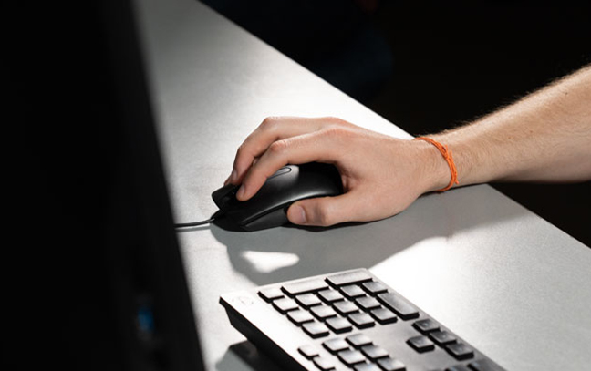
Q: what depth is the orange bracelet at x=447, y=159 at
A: about 113.5cm
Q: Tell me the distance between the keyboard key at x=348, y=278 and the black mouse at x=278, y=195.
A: about 14.8cm
